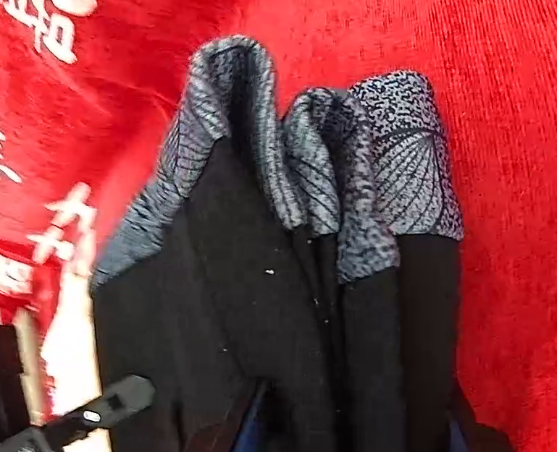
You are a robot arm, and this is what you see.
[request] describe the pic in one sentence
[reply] A bunched black cloth item with a grey patterned band along its top edge lies on red fabric with white characters, with dark gripper parts showing at the lower left.
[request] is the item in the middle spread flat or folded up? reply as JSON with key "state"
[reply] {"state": "folded up"}
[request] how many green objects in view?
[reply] none, zero
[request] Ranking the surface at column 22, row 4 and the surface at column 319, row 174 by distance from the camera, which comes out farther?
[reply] the surface at column 22, row 4
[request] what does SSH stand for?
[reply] Secure Shell
